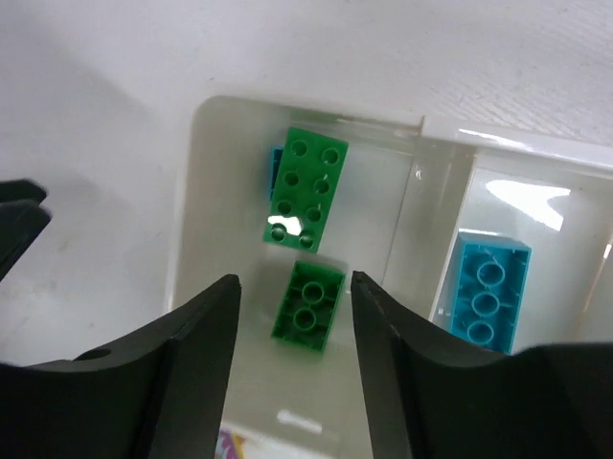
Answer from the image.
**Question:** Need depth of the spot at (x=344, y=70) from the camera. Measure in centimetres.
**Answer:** 21.3 cm

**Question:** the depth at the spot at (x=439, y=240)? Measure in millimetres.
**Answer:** 214 mm

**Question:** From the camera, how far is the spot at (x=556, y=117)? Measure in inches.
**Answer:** 7.6 in

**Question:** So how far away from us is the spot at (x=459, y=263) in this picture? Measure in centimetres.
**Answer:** 19.6 cm

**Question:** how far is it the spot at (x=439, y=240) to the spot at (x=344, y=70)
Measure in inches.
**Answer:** 4.3 in

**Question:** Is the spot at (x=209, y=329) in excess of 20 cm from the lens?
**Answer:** no

